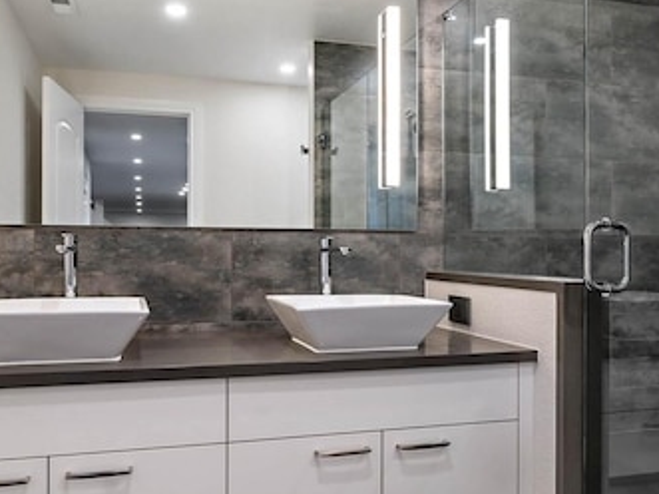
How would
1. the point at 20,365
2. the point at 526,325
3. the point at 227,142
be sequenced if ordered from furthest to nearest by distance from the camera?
1. the point at 227,142
2. the point at 526,325
3. the point at 20,365

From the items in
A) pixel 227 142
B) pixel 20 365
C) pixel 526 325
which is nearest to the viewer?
pixel 20 365

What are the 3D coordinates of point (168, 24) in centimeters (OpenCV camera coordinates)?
(-55, -76, 216)

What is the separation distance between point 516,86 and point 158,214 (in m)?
1.32

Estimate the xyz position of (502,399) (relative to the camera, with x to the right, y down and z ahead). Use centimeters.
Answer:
(48, 42, 175)

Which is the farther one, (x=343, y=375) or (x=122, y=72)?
(x=122, y=72)

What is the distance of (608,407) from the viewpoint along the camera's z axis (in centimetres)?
168

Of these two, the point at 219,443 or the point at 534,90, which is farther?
the point at 534,90

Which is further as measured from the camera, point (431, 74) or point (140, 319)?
point (431, 74)

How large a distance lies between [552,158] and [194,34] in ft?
4.17

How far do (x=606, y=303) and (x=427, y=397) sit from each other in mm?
531

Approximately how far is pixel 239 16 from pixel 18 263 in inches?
44.0

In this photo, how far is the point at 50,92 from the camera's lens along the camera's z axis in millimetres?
2087

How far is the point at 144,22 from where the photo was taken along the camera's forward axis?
84.5 inches

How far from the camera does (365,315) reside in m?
1.69

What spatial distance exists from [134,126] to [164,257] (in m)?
0.45

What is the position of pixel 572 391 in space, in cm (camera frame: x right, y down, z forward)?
(63, 38, 167)

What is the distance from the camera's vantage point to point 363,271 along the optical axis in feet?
7.75

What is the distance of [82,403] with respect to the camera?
4.70 feet

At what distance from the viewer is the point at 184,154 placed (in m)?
2.18

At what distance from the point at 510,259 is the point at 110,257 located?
132cm

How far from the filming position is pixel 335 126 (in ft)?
7.62

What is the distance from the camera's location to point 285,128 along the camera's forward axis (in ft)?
7.43
